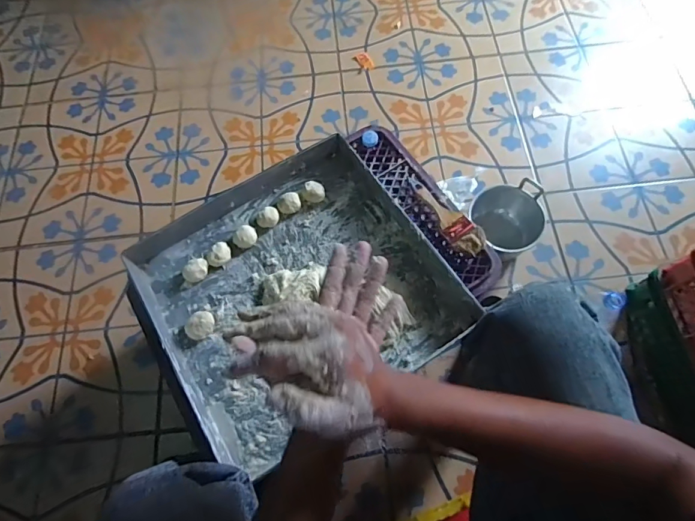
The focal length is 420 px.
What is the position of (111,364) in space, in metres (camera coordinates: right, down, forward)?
(-0.569, 0.249, 1.003)

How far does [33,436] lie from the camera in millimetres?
959

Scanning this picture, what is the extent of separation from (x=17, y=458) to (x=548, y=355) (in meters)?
1.14

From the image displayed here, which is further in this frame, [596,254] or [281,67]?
[281,67]

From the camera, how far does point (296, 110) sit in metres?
1.26

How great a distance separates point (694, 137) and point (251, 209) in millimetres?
1235

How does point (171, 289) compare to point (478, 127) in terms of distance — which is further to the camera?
point (478, 127)

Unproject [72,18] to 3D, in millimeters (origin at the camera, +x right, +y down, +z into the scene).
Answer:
(-987, -868, 1494)

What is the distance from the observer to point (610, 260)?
3.391ft

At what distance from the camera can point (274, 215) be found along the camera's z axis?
79.1cm

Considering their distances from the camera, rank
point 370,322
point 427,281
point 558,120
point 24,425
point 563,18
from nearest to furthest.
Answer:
point 370,322 < point 427,281 < point 24,425 < point 558,120 < point 563,18

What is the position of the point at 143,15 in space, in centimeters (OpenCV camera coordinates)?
(-73.0, -87.5, 148.7)

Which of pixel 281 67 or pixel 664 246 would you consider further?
pixel 281 67

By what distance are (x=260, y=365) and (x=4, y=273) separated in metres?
1.14

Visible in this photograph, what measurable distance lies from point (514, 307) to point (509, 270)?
60.7 centimetres

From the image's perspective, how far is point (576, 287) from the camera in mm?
1012

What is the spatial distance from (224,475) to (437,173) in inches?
36.56

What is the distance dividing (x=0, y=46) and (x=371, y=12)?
4.123ft

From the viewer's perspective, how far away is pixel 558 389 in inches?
16.68

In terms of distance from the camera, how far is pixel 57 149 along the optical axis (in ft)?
4.07

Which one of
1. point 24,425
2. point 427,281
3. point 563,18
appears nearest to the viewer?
point 427,281

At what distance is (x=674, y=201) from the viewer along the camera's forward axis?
108.6cm

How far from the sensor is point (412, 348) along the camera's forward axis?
2.283ft
